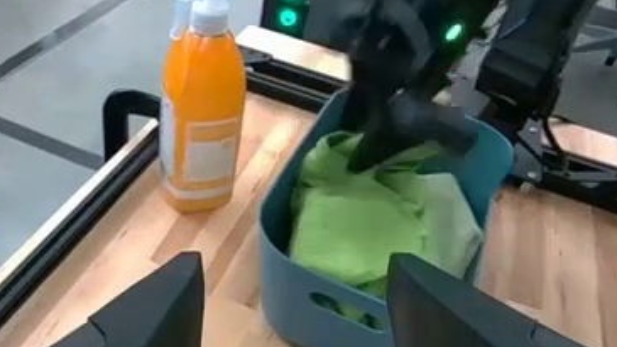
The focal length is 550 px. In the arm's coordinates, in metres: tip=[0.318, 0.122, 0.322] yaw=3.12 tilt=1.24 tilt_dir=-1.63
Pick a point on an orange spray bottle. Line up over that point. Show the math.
Orange spray bottle: at (203, 88)
Where the gripper would land: below the picture
Gap right in the picture ≈ -0.039 m
Gap up in the picture ≈ 0.361 m
Picture right, in the arm's axes = (cos(yaw), sin(yaw)) = (cos(3.12), sin(3.12)) = (-1.000, 0.022)
Picture up, in the arm's axes = (-sin(yaw), cos(yaw)) = (-0.022, -1.000)
Move = gap right * picture right + gap up * picture up = -0.039 * (-1.000, 0.022) + 0.361 * (-0.022, -1.000) = (0.031, -0.362) m
Target = tip + move = (0.318, 0.122) + (0.031, -0.362) = (0.349, -0.240) m
Distance to move = sqrt(0.031^2 + (-0.362)^2) = 0.363 m
Lined up before moving (within 0.02 m)? 0.363 >= 0.02, so no
